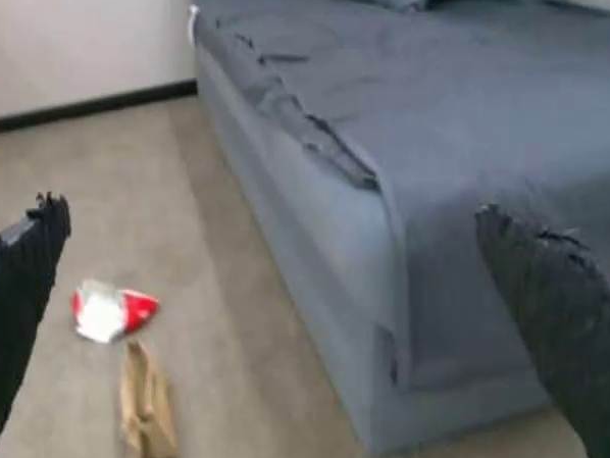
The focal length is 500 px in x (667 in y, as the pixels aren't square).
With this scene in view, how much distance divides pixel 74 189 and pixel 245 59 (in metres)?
0.65

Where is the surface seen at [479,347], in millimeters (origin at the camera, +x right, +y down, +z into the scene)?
(193, 100, 593)

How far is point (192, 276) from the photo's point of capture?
40.44 inches

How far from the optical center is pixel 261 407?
0.77 metres

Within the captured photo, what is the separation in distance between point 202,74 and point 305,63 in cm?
71.6

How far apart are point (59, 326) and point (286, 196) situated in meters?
0.49

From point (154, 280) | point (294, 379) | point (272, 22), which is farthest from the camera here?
point (272, 22)

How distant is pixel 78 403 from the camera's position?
76.2 cm

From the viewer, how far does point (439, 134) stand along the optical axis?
656mm

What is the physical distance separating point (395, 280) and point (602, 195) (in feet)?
0.84

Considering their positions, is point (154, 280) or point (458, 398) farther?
point (154, 280)

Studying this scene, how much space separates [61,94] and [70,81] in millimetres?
52

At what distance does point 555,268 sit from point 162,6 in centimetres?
188.2

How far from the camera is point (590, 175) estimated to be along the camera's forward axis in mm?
599

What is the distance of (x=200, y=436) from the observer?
2.381ft

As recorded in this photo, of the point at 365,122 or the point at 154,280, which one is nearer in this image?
the point at 365,122

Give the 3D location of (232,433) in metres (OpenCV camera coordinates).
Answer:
(-0.111, 0.229, 0.734)

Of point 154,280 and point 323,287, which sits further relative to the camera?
point 154,280

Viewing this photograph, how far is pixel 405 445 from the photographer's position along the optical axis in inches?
28.27

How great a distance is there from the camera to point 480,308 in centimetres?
57.5

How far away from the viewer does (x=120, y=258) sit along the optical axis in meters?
1.08

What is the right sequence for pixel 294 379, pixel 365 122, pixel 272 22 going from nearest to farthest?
1. pixel 365 122
2. pixel 294 379
3. pixel 272 22

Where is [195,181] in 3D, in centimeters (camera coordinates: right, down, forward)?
(-31.0, -10.1, 136.5)
